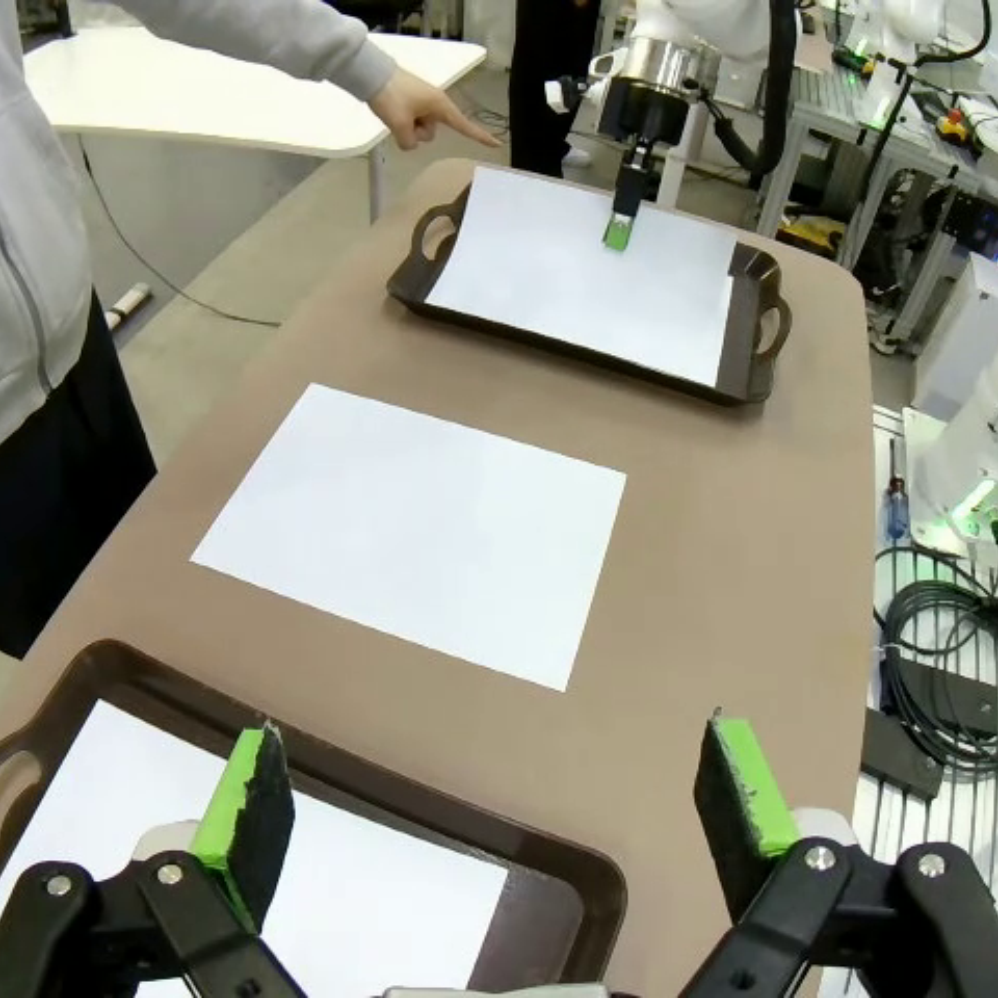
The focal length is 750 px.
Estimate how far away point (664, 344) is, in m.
0.732
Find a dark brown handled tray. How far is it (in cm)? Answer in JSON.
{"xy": [558, 915], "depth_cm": 40.6}
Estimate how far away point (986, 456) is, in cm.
72.6
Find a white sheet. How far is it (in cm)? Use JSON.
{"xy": [379, 909], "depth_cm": 40.2}
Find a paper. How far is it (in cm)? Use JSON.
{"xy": [443, 535], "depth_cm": 57.8}
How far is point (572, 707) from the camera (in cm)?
49.7
